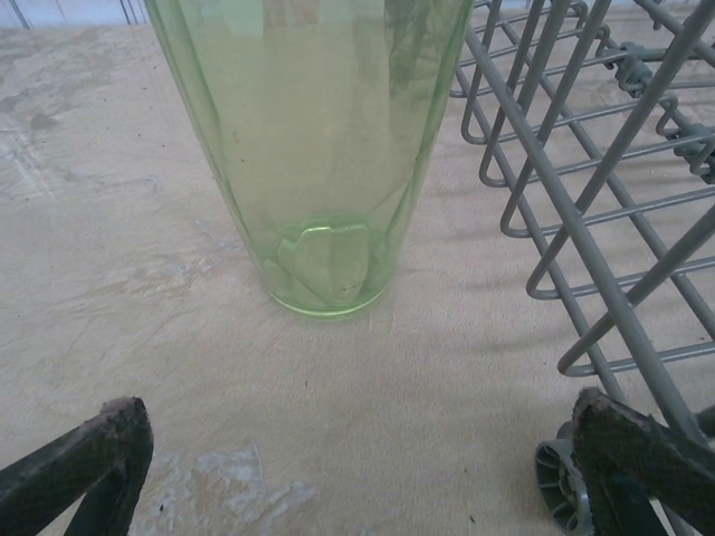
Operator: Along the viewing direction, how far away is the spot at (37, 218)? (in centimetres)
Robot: about 22.1 centimetres
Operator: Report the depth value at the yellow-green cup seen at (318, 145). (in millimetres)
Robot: about 102 millimetres
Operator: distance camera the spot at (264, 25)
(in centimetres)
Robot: about 7.8 centimetres
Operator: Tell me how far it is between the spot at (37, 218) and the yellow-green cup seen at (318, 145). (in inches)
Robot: about 7.6 inches
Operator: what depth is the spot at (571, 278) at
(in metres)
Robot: about 0.198 metres
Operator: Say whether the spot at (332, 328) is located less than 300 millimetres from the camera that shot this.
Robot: yep
